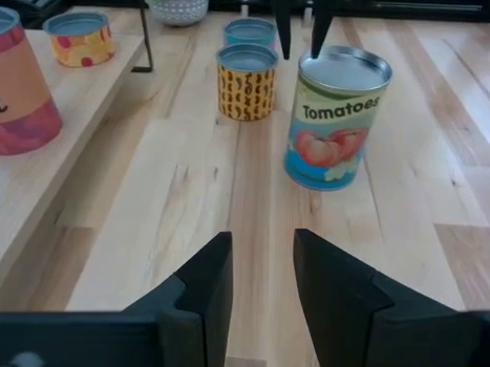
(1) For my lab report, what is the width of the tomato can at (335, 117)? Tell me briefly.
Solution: That'd be about 2.4 inches.
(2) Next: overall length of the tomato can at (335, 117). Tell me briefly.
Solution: About 4.5 inches.
